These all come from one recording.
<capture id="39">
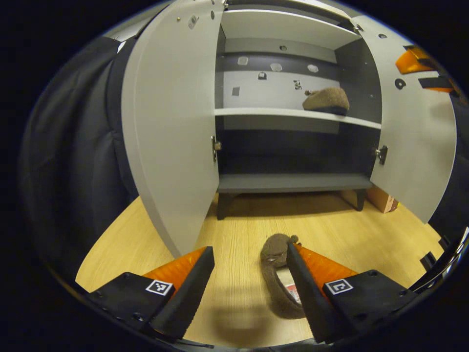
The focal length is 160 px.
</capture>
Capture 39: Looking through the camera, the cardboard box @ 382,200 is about 40 cm away.
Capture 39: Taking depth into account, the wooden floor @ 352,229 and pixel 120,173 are 121 cm apart.
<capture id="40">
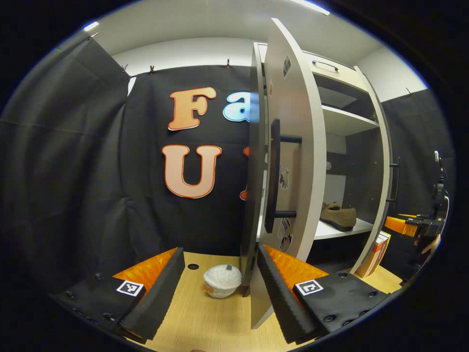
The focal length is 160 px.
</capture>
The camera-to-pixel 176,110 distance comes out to 84 cm.
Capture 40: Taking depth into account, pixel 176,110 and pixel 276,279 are 101 cm apart.
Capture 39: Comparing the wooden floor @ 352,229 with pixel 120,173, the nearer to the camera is the wooden floor @ 352,229.
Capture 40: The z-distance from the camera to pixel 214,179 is 86 cm.
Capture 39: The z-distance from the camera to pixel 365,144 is 41 cm.
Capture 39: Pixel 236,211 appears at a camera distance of 51 cm.
